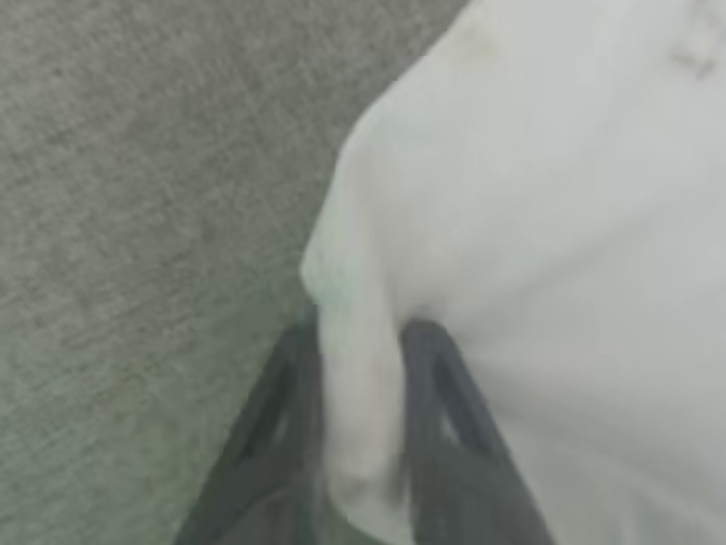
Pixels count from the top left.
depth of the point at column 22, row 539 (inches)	4
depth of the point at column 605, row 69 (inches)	4
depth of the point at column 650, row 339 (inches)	4
